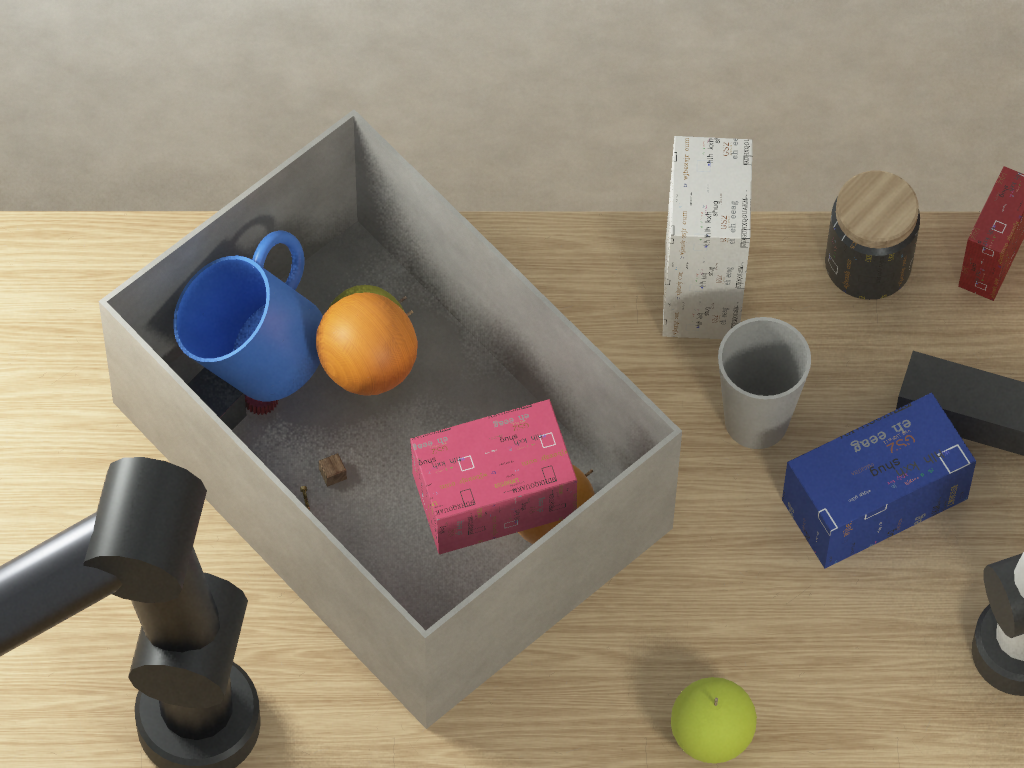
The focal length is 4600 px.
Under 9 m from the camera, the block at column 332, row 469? yes
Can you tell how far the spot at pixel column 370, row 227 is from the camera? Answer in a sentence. In camera coordinates, the spot at pixel column 370, row 227 has a depth of 3.75 m.
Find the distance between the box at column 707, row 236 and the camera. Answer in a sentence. The z-distance from the camera to the box at column 707, row 236 is 3.57 m.
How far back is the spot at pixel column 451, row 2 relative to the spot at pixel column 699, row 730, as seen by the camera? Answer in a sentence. The spot at pixel column 451, row 2 is more remote from the camera than the spot at pixel column 699, row 730 by 0.62 m.
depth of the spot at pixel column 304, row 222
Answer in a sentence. The distance from the camera to the spot at pixel column 304, row 222 comes out to 3.69 m.
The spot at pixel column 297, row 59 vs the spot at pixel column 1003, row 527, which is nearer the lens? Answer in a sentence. Of the spot at pixel column 297, row 59 and the spot at pixel column 1003, row 527, the shallower in depth is the spot at pixel column 1003, row 527.
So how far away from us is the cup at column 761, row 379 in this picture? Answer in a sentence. The distance from the camera to the cup at column 761, row 379 comes out to 3.68 m.
